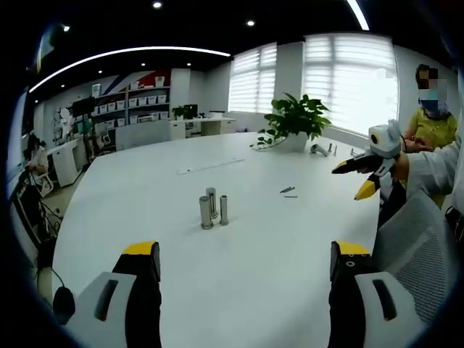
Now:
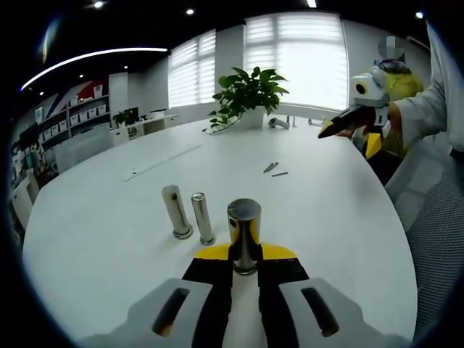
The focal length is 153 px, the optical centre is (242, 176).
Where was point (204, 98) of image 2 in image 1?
[262, 108]
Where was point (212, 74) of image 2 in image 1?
[271, 86]
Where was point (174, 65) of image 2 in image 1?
[236, 71]
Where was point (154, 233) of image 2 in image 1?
[194, 212]
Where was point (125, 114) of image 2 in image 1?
[185, 109]
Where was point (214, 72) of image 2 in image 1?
[273, 85]
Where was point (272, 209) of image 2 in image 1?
[270, 218]
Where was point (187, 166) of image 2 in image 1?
[228, 175]
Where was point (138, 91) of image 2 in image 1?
[200, 89]
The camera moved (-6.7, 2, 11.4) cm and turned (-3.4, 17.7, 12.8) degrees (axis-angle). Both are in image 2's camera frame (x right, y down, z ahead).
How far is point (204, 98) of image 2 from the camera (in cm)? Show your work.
In image 1: (262, 108)
Lens distortion: too large to triangulate
Estimated depth: about 292.1 cm
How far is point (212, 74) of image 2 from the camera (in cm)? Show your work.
In image 1: (271, 86)
Lens distortion: too large to triangulate
Estimated depth: about 258.8 cm
